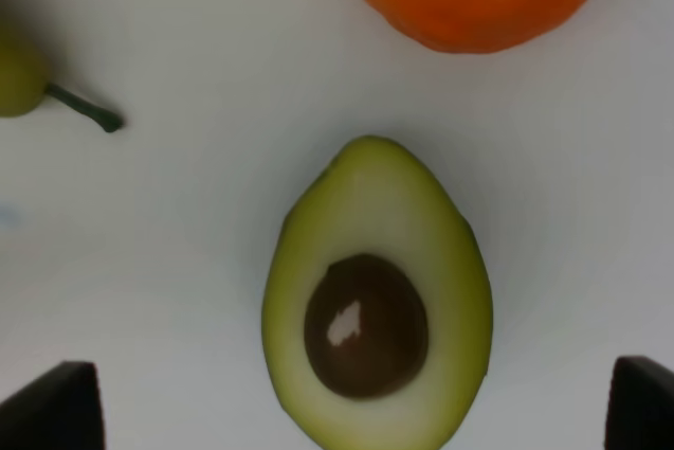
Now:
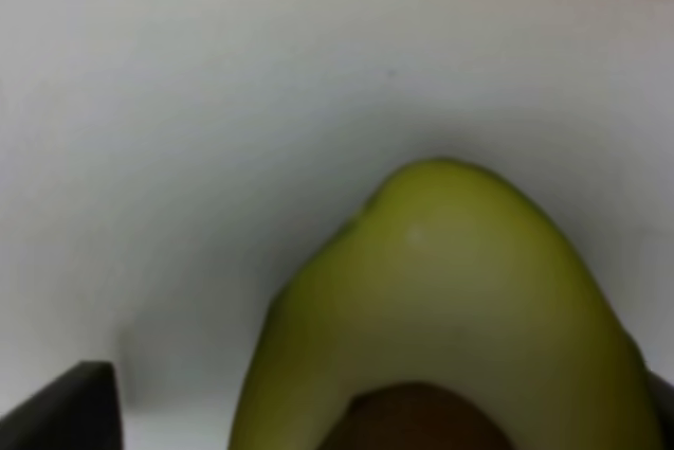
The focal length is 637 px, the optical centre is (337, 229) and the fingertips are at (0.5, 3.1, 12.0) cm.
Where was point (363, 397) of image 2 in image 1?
[334, 264]
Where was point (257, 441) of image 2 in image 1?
[277, 296]
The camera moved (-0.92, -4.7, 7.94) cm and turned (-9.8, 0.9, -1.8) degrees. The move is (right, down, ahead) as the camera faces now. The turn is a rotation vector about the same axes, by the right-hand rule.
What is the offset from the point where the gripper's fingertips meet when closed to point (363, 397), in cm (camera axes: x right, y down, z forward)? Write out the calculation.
Same point in image 1: (334, 264)
Lens distortion: small
With the camera's turn undone = (334, 264) rotated by (9.8, -0.9, 1.8) degrees = (325, 154)
Shift in y = 154 - 397 = -243 px
Pixels from centre = 154 - 229 = -75 px
Depth = (focal length * move down - pixels from centre * move ahead) / shift = (637 * (-4.7) - (-75) * 7.94) / (-243) = (-2993.9 - (-595.5)) / (-243) = -2398.4 / (-243) = 9.9 cm
Right of the camera = (x - centre x) * depth / focal length = (363 - 337) * 9.9 / 637 = 0.4 cm
Down from the camera = (y - centre y) * depth / focal length = (397 - 229) * 9.9 / 637 = 2.6 cm
From the fingertips = (right, down, depth) - fingertips = (0.4, 2.6, 9.9) - (0.5, 3.1, 12.0) = (-0.1, -0.5, -2.1) cm
Would the fingertips close on that exact spot? maybe
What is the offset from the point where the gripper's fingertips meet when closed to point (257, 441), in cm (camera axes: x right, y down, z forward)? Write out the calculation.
Same point in image 1: (277, 296)
Lens distortion: small
With the camera's turn undone = (277, 296) rotated by (9.8, -0.9, 1.8) degrees = (267, 185)
Shift in y = 185 - 441 = -256 px
Pixels from centre = 185 - 229 = -44 px
Depth = (focal length * move down - pixels from centre * move ahead) / shift = (637 * (-4.7) - (-44) * 7.94) / (-256) = (-2993.9 - (-349.36)) / (-256) = -2644.54 / (-256) = 10.3 cm
Right of the camera = (x - centre x) * depth / focal length = (257 - 337) * 10.3 / 637 = -1.3 cm
Down from the camera = (y - centre y) * depth / focal length = (441 - 229) * 10.3 / 637 = 3.4 cm
From the fingertips = (right, down, depth) - fingertips = (-1.3, 3.4, 10.3) - (0.5, 3.1, 12.0) = (-1.8, 0.3, -1.7) cm
Would the fingertips close on that exact spot? yes
